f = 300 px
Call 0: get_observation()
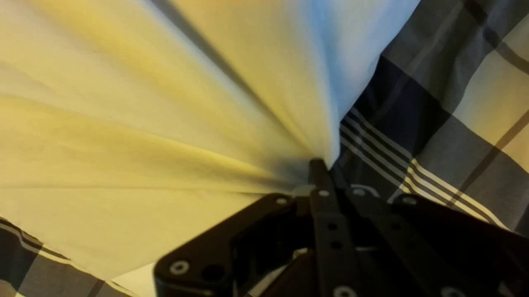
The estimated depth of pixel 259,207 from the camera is 11.5 centimetres.
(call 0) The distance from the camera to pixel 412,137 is 32.5 centimetres.
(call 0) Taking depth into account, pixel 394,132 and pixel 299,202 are 23.3 centimetres apart.
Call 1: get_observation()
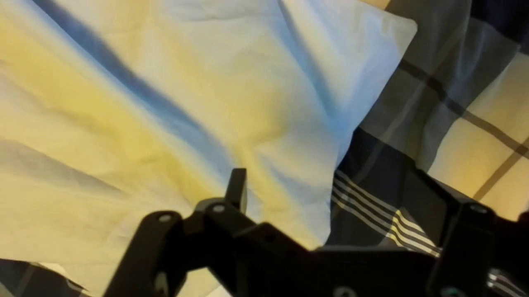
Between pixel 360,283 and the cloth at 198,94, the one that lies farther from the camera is the cloth at 198,94.
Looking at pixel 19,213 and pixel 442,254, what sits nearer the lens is pixel 442,254.
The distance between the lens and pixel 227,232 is 10.0 centimetres.
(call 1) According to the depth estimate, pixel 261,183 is 27.9 centimetres from the camera.
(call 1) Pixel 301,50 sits 27.9 centimetres from the camera.
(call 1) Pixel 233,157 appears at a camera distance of 27.2 centimetres.
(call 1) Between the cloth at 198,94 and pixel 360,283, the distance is 20.7 centimetres.
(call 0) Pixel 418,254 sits 8.4 centimetres from the camera.
